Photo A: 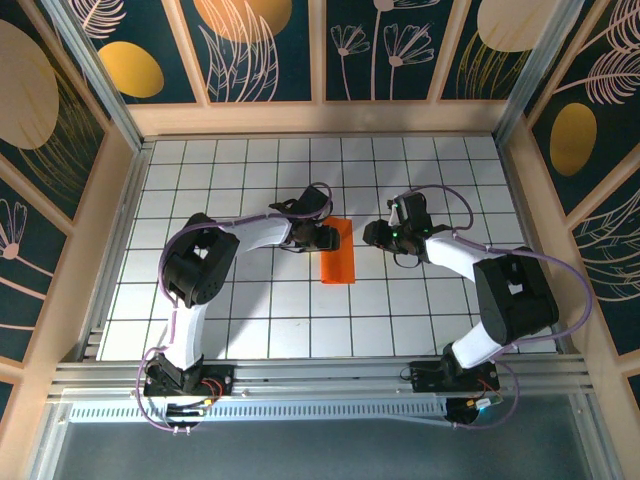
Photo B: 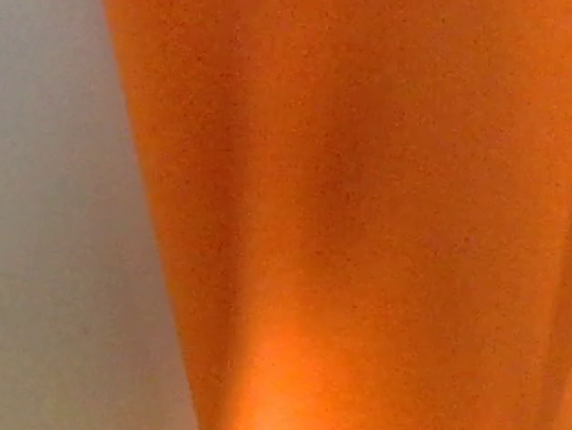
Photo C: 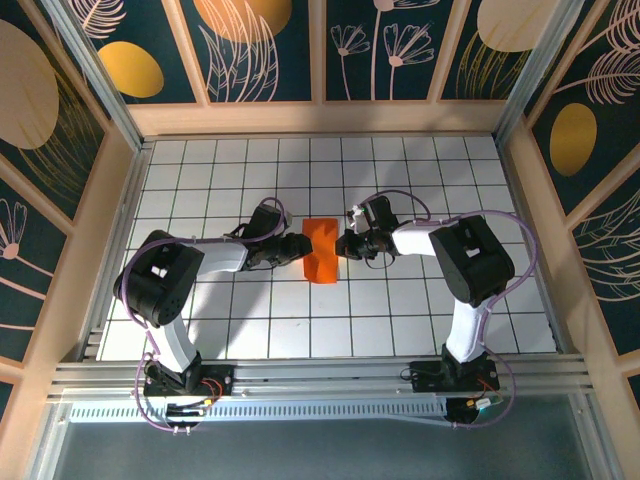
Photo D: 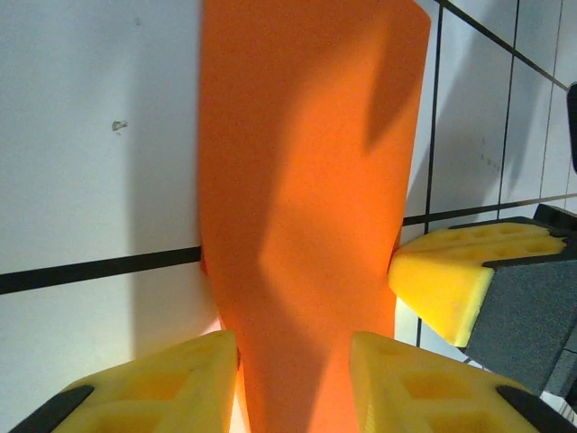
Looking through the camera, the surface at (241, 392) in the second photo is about 8.9 cm away.
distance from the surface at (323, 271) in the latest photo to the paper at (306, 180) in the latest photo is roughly 3.3 cm
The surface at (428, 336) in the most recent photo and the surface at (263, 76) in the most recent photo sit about 16.1 cm from each other.
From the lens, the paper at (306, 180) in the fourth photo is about 11.5 cm away.
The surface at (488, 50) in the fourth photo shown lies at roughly 20.0 cm from the camera.
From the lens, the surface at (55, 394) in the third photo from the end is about 8.5 cm away.
